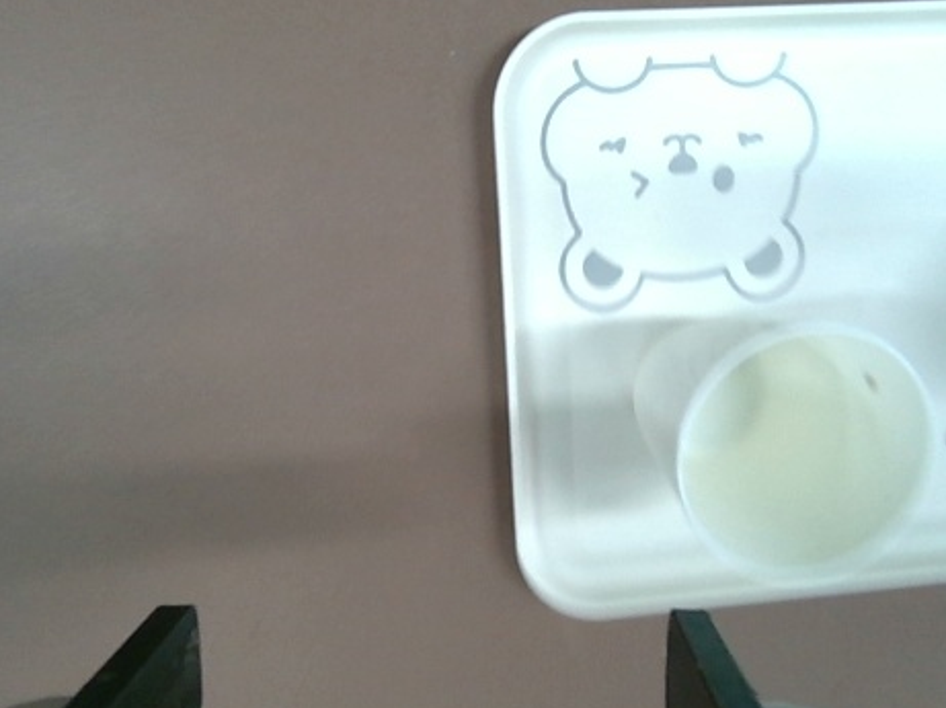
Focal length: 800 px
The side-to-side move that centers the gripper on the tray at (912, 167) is 0.171m right.
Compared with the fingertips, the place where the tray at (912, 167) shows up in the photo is higher.
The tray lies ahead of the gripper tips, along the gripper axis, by 0.143m.
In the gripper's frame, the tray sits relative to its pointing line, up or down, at 0.119m up.
